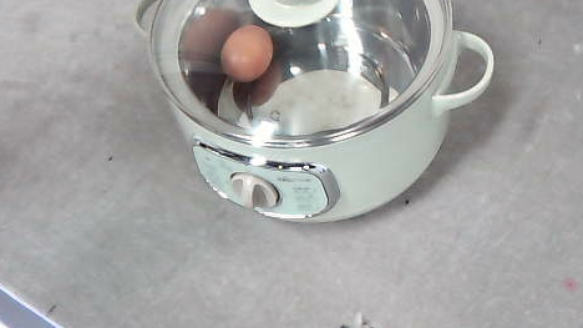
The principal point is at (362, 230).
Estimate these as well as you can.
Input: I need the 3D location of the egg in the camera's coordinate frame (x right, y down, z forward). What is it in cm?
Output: (-10.2, -16.0, 50.4)
